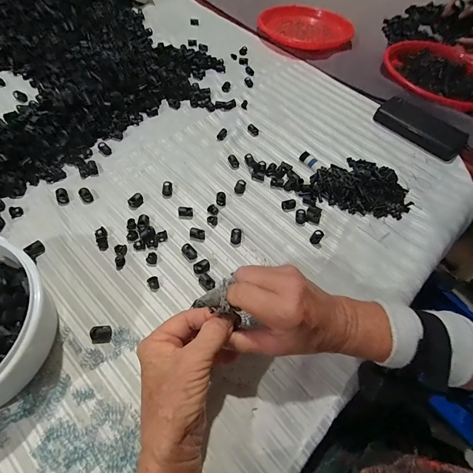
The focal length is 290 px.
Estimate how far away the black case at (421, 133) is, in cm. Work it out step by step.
Edge pixels: (379, 107), (462, 152)
Physical size ≈ 16.3 cm
Size in pixels = sqrt((462 - 379)^2 + (152 - 107)^2) = 94 px
Depth = focal length * physical size / size in pixels = 290 * 16.3 / 94 = 50.3 cm
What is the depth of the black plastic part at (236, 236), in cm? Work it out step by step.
Edge pixels: (236, 227), (235, 245)
Physical size ≈ 2.3 cm
Size in pixels = sqrt((236 - 235)^2 + (245 - 227)^2) = 18 px
Depth = focal length * physical size / size in pixels = 290 * 2.3 / 18 = 37.1 cm
